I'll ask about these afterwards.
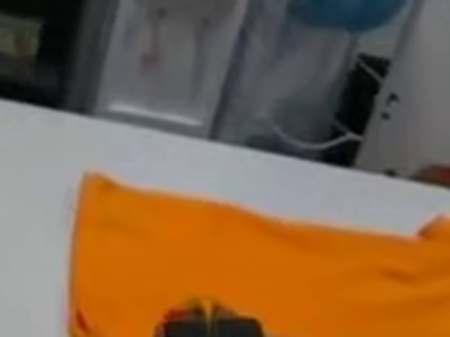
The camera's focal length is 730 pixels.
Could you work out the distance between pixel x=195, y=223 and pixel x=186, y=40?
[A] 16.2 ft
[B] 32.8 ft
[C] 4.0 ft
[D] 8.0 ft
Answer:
[C] 4.0 ft
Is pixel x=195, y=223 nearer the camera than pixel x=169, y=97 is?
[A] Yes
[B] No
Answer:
[A] Yes
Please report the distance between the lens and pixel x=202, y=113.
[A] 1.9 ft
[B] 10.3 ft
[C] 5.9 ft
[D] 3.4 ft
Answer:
[C] 5.9 ft
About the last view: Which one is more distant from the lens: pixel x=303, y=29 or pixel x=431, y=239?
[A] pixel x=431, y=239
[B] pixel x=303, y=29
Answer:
[B] pixel x=303, y=29
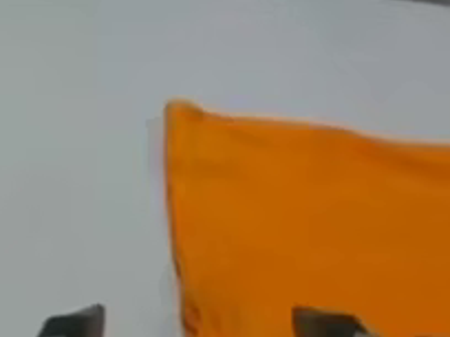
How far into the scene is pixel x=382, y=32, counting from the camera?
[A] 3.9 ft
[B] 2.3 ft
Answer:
[B] 2.3 ft
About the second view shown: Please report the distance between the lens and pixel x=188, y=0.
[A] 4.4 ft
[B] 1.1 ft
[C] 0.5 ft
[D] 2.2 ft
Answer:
[D] 2.2 ft
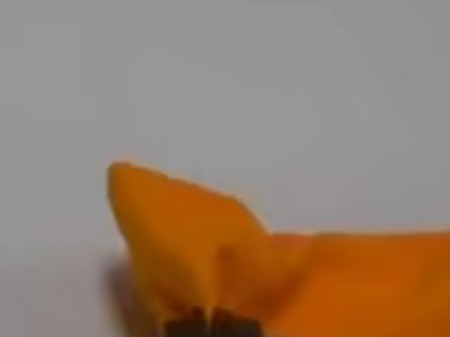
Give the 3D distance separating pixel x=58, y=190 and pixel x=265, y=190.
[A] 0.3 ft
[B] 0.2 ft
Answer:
[A] 0.3 ft
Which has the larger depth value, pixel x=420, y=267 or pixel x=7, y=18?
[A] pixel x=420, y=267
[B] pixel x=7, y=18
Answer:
[B] pixel x=7, y=18
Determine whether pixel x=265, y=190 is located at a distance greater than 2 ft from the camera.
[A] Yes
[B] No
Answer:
[B] No
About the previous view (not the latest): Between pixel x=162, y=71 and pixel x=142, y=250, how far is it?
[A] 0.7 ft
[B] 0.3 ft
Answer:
[A] 0.7 ft
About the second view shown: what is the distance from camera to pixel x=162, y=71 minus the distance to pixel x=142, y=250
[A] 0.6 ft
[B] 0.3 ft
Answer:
[A] 0.6 ft
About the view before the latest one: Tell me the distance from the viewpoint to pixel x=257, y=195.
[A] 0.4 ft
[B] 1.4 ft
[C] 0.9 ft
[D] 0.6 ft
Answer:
[B] 1.4 ft
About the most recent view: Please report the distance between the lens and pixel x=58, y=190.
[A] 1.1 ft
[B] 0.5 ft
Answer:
[A] 1.1 ft
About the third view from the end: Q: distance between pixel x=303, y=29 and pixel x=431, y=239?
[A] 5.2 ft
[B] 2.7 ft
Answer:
[A] 5.2 ft
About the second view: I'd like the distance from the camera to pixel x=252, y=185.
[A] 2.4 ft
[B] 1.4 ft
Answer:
[B] 1.4 ft
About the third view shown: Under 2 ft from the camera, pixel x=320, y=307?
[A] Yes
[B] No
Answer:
[A] Yes
